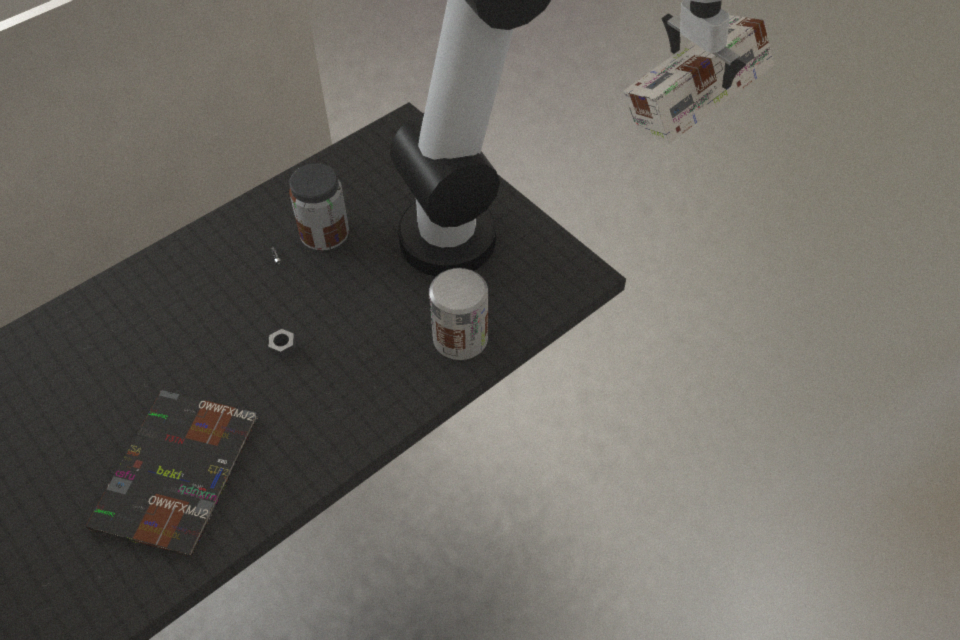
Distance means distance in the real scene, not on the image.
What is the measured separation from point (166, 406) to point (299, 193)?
13.04 inches

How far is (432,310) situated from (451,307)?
0.037 meters

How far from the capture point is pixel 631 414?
6.574 feet

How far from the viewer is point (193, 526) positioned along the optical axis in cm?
108.0

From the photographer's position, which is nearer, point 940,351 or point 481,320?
point 481,320

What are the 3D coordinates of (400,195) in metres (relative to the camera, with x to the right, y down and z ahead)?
(-0.121, -0.190, 1.409)

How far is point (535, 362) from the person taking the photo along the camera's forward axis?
2.086m

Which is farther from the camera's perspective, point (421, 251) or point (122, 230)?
point (122, 230)

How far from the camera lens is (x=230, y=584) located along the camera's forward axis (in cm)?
178.4

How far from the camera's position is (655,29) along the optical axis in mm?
2804

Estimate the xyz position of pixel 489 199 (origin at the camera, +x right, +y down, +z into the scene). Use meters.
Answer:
(0.013, -0.161, 1.232)

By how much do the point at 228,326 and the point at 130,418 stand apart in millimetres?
177

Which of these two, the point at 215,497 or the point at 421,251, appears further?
the point at 421,251

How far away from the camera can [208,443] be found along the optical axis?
114.5 cm

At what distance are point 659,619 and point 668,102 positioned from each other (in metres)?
0.980

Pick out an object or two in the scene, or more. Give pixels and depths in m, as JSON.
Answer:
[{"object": "box", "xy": [696, 82], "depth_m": 1.304}, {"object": "can", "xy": [459, 313], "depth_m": 1.141}]

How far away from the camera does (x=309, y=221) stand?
1.288 meters

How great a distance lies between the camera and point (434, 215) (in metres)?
1.203
